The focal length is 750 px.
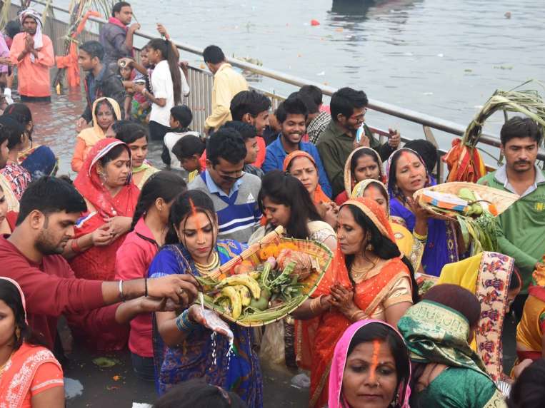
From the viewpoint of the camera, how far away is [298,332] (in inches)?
184

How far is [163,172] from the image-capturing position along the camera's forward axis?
4668 millimetres

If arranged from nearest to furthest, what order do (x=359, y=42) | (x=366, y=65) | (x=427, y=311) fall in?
(x=427, y=311), (x=366, y=65), (x=359, y=42)

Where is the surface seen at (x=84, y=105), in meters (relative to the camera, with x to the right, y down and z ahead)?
(-3.16, -1.66, 12.63)

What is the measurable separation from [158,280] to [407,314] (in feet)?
3.77

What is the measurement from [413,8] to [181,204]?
37.0 m

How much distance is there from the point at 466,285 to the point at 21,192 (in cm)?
331

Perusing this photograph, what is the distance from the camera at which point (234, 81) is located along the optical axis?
8371 mm

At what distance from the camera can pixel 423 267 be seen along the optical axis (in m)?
5.05

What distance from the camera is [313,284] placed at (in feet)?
11.7

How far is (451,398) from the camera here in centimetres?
310

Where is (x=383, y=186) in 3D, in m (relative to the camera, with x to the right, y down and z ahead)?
(0.75, -0.12, 5.07)

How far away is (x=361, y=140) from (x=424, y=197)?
1883mm

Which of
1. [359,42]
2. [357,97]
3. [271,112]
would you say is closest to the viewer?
[357,97]

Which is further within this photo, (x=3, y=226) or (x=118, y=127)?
(x=118, y=127)

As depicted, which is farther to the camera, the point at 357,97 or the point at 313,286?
the point at 357,97

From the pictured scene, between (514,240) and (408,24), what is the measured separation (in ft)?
96.5

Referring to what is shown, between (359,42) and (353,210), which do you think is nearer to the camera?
(353,210)

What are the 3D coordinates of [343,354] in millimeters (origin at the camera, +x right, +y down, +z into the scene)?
(299, 632, 3156)

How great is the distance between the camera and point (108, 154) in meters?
5.16

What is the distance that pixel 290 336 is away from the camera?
4.85 m

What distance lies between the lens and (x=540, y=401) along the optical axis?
246 cm

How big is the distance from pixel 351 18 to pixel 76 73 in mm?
23605
